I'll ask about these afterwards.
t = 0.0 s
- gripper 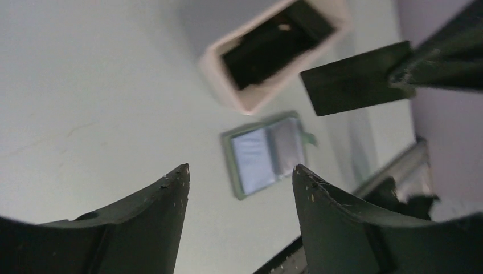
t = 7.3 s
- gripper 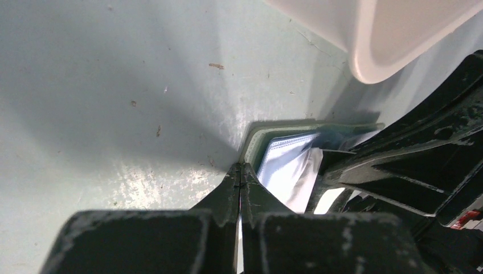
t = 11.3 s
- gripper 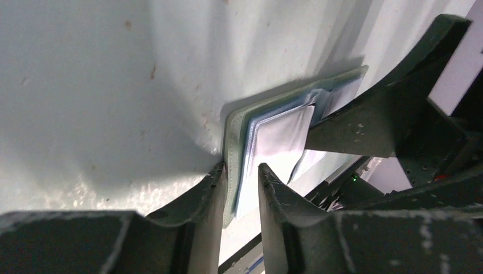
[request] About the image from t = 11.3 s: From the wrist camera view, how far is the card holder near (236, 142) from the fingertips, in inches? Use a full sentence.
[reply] The separation between the fingertips and the card holder near (236, 142) measures 0.7 in.
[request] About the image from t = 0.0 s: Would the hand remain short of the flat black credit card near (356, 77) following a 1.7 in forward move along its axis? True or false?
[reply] true
